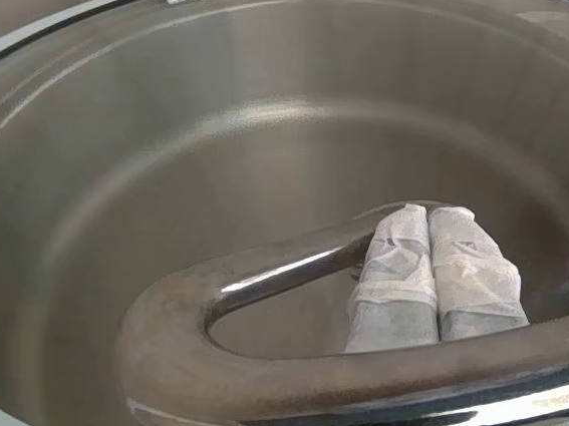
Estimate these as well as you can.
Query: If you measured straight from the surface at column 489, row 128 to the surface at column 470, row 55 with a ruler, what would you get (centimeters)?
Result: Just about 3.7cm.
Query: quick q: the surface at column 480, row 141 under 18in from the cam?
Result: yes
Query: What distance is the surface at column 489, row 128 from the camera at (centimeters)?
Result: That's 29.8cm.
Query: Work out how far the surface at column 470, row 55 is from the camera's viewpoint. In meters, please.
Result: Close to 0.306m.
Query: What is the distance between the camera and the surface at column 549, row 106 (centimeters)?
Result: Maybe 27.2cm.
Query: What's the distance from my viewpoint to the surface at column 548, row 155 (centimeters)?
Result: Somewhere near 27.0cm.
